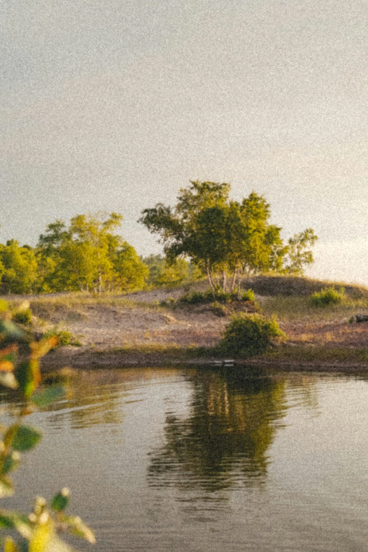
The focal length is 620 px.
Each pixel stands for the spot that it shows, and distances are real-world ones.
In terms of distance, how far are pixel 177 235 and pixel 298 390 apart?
29.3 m

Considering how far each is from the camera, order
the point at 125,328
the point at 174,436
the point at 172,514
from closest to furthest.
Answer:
the point at 172,514 < the point at 174,436 < the point at 125,328

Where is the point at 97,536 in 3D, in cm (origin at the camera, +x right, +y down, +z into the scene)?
(-104, 317, 810)

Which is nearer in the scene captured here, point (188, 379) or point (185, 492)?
point (185, 492)

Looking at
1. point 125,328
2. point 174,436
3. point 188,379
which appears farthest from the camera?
point 125,328

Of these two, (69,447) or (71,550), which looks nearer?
(71,550)

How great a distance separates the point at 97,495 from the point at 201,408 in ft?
22.2

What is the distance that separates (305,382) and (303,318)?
17.6 m

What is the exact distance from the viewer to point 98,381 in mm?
22335

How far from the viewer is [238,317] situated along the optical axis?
27375mm

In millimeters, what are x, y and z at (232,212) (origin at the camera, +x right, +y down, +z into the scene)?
(3573, -4639, 45124)

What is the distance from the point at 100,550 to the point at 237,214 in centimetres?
3875

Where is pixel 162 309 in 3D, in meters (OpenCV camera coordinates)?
(-1.37, 2.16, 41.35)

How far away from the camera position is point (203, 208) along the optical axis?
45.9m

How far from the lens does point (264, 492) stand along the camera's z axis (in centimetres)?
936

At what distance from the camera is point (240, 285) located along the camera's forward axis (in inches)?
2087

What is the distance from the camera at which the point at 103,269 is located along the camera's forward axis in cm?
7283

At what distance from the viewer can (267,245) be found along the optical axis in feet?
182

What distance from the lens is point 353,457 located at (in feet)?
36.5

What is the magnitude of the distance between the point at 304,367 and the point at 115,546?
53.9ft

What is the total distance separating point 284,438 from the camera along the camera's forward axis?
12684mm

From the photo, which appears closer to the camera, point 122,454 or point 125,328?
point 122,454

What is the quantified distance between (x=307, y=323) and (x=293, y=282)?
19108 millimetres
